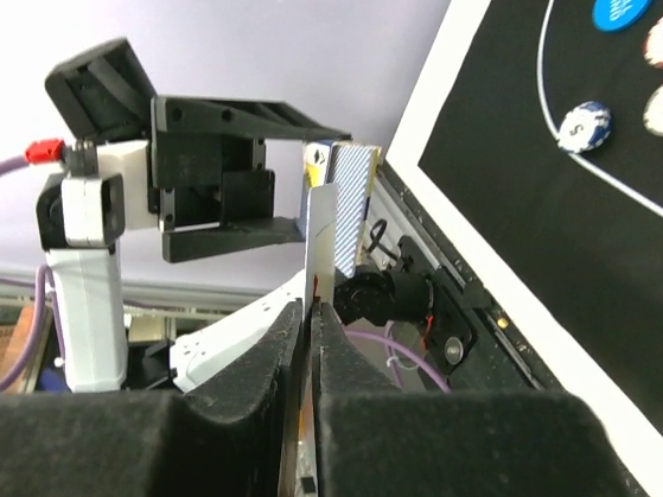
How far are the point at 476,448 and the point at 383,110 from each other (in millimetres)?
754

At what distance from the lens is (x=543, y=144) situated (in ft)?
1.47

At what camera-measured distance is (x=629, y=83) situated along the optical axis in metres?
0.37

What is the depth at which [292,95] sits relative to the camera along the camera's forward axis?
69.3cm

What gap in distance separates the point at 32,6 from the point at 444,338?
629 millimetres

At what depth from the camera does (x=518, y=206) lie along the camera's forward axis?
0.47m

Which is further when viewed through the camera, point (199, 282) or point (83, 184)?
point (199, 282)

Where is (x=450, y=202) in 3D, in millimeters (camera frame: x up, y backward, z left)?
(57, -575, -146)

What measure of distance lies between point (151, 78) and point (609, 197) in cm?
56.7

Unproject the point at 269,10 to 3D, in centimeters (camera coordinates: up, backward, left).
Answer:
(31.7, -61.5, 8.2)

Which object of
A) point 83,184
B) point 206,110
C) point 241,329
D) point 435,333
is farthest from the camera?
point 435,333

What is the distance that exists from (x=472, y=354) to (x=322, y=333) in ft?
1.44

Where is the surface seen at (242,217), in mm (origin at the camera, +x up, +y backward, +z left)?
(23, -355, 68)

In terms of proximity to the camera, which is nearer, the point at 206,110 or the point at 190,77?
the point at 206,110

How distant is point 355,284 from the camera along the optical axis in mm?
511

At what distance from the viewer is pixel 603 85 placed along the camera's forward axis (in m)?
0.40

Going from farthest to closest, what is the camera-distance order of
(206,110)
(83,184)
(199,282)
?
(199,282)
(206,110)
(83,184)

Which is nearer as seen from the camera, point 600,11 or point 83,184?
point 83,184

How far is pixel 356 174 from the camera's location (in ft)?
0.76

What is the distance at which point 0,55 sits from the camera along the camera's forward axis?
0.57 meters

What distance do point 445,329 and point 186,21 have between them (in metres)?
0.51

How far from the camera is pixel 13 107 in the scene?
1.982ft

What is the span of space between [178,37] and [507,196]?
1.514ft
